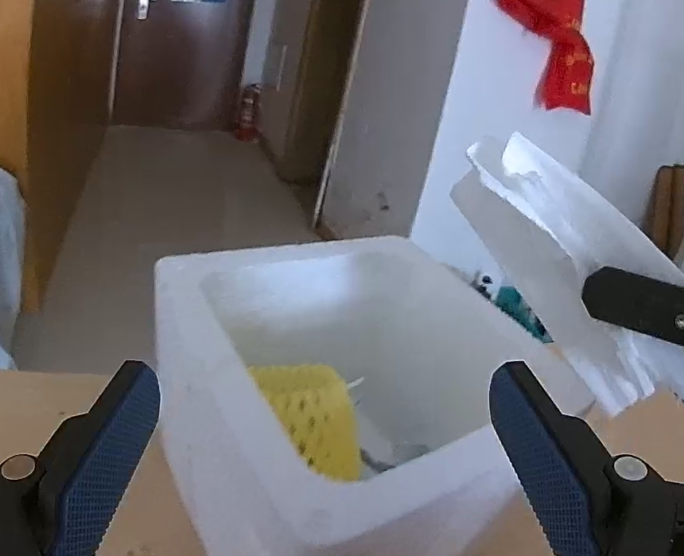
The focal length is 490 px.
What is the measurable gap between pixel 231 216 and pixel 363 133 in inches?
32.77

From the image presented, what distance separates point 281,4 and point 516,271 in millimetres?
3544

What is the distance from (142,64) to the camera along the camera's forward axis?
322.0 centimetres

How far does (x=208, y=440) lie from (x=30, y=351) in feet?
4.691

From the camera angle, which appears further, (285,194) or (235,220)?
(285,194)

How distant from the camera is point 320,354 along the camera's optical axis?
31.8 centimetres

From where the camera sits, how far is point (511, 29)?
1363 mm

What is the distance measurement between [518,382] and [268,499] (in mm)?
89

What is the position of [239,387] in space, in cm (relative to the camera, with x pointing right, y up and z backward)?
(-3.9, -4.3, -18.4)

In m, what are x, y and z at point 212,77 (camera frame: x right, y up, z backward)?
(-1.002, 1.545, -3.475)

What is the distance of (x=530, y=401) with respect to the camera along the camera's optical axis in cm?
10.2

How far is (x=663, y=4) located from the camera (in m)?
1.498

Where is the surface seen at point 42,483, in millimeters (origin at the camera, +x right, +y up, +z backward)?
(-54, -39, -72)

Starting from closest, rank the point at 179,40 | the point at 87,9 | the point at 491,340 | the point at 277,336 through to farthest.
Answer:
the point at 491,340 → the point at 277,336 → the point at 87,9 → the point at 179,40

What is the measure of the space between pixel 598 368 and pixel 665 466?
362 mm

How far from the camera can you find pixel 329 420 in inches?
8.17

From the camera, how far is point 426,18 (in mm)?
1499

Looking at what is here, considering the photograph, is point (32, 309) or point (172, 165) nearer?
point (32, 309)

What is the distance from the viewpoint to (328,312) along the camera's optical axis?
0.306m

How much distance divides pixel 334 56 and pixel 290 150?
0.632 metres

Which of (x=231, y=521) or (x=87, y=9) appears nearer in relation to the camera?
(x=231, y=521)

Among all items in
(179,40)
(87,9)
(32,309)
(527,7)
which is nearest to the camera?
(527,7)

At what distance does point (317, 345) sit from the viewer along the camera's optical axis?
31.3 cm
